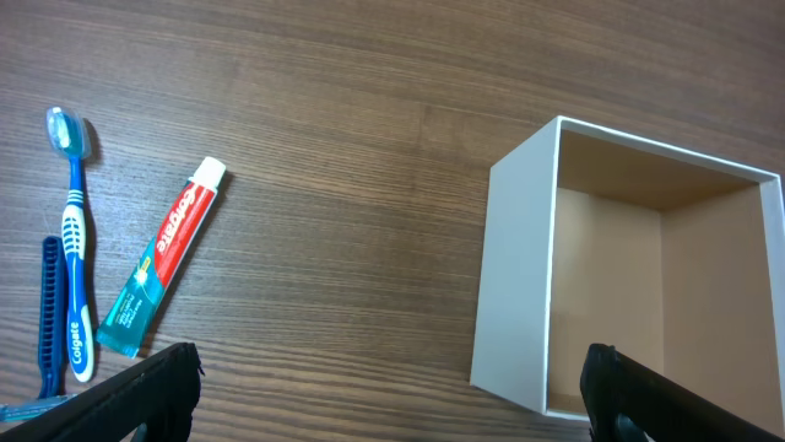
1. If the gripper moves 19 centimetres in the direction it points, is it still short of the dark blue comb @ column 50, row 312, or not? Return a boolean.
false
2. In this wrist-cam shot, is the dark blue comb @ column 50, row 312 on the left or the right side of the fingers?
left
